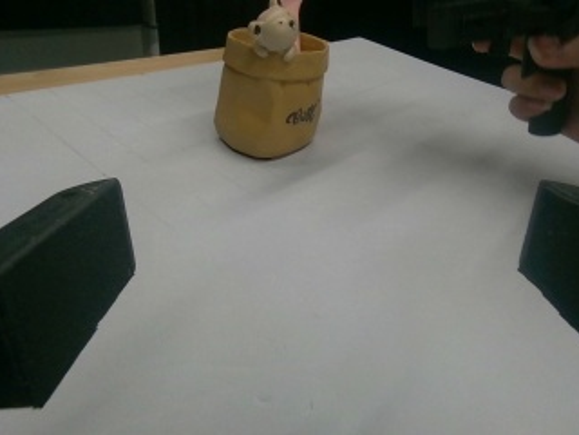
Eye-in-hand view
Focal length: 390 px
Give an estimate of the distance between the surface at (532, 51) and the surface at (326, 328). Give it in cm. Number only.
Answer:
23
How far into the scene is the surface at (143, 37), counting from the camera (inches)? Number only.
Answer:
66
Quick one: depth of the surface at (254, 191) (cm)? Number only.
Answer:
26
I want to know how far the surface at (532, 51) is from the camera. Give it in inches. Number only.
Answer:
10
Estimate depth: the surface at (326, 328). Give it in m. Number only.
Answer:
0.18
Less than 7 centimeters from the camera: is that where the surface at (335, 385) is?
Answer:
no
